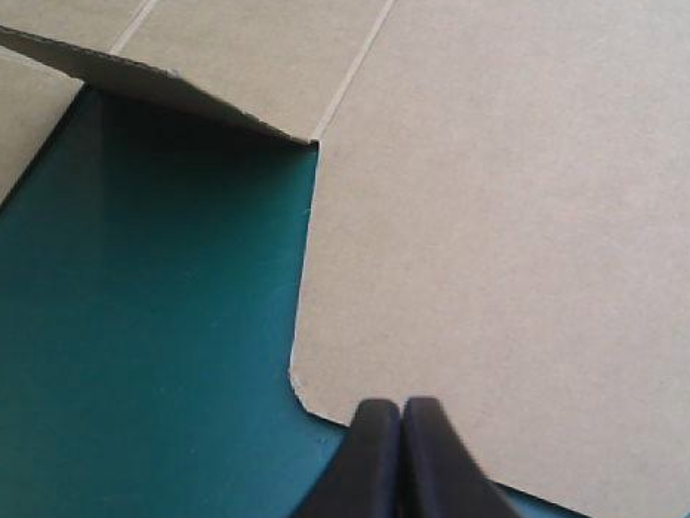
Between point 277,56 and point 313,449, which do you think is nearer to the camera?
point 313,449

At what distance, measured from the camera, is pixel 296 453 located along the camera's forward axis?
0.733 ft

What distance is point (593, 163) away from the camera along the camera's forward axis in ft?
0.869

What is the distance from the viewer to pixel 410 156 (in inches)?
10.71

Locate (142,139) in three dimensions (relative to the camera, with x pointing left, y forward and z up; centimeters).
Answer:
(7.7, 28.5, 4.6)

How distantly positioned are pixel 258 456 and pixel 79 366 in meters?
0.067

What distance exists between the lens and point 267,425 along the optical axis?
0.228 meters

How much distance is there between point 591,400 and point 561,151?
9.5cm

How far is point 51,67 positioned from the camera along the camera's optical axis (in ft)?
0.914

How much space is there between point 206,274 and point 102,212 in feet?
0.157

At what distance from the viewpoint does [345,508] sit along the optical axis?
85 mm

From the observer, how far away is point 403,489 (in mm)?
102

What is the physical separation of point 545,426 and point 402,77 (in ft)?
0.481

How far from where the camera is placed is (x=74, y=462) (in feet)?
0.749

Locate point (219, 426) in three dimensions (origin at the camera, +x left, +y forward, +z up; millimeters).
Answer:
(39, 229, -52)

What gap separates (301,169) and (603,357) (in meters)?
0.126

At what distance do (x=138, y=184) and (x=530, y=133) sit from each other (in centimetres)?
14.7

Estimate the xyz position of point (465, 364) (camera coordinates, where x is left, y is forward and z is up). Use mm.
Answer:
(-38, 231, -34)

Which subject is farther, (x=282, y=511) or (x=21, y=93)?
(x=21, y=93)

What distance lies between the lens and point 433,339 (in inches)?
9.30
